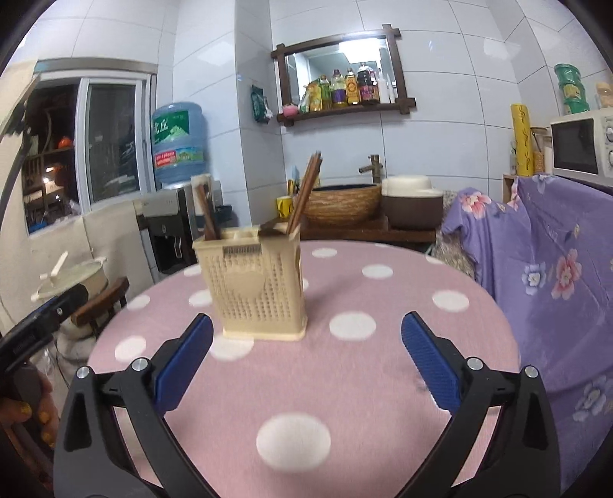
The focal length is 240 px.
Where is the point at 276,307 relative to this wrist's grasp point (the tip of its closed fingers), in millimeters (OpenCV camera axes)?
(-43, 44, 182)

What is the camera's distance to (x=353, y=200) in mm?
880

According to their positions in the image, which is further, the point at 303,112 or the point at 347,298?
the point at 303,112

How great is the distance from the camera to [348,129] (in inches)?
45.74

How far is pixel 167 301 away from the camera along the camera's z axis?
45.8 cm

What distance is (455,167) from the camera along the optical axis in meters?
1.015

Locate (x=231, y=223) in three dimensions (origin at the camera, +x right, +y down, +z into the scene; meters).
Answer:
(-0.377, -0.122, 1.139)

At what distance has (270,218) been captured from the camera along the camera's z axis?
123.6cm

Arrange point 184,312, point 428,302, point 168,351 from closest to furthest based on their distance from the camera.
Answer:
point 168,351 → point 428,302 → point 184,312

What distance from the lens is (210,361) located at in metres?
0.286

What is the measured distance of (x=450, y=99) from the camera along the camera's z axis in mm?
889

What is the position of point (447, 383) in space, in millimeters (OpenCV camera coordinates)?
(48, 47, 61)

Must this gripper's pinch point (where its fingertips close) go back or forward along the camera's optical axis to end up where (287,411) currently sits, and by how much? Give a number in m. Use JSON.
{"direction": "forward", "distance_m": 0.076}

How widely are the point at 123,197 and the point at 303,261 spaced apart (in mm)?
1003

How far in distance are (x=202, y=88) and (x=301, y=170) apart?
75.9 centimetres

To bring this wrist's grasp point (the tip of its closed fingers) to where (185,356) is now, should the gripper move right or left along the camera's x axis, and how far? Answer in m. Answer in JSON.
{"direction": "left", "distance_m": 0.049}

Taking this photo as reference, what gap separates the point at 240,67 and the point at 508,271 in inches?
57.00

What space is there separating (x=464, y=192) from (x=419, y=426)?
859mm

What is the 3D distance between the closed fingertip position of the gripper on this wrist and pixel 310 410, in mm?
155

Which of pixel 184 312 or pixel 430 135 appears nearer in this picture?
pixel 184 312

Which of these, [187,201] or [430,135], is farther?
[430,135]

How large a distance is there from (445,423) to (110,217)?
1285mm

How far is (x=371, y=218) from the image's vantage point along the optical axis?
97.2 centimetres

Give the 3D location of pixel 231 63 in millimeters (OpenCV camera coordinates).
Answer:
(-368, -898, 849)

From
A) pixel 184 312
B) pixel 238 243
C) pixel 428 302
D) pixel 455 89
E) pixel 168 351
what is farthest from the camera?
pixel 455 89

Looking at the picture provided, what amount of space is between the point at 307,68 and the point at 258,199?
86.6 cm

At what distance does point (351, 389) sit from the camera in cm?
22.7
